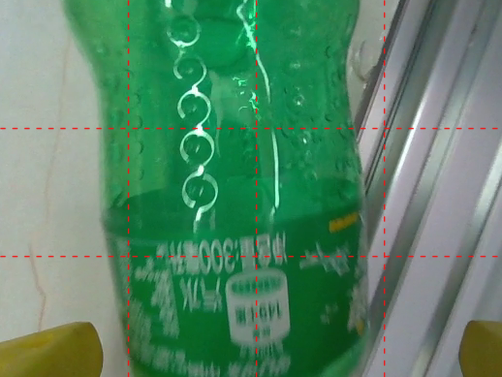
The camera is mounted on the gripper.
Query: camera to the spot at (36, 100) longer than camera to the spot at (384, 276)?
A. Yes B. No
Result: B.
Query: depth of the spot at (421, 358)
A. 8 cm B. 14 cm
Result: B.
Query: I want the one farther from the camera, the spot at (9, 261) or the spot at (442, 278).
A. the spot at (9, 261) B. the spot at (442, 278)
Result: B.
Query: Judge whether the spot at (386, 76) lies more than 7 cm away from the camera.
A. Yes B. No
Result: A.
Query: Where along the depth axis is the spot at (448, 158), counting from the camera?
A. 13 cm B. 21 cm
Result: A.
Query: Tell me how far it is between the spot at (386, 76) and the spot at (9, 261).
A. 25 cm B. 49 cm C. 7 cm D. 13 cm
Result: D.
